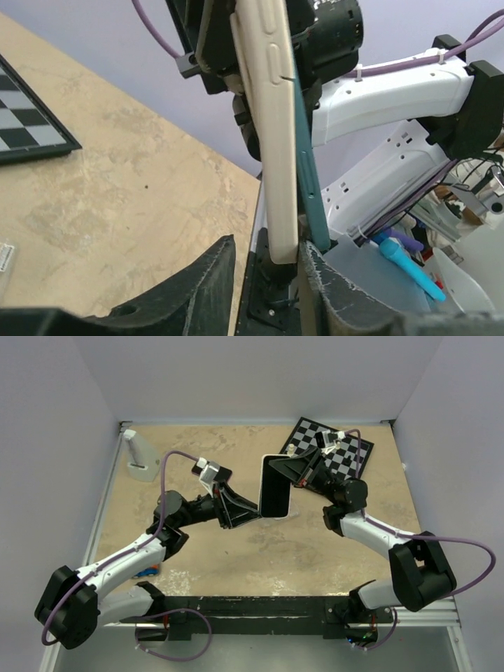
Q1. How far should I advance the hand so its fingertips are level with the phone case at x=267, y=116?
A1. The gripper's remaining advance to be level with the phone case at x=267, y=116 is 0.016 m.

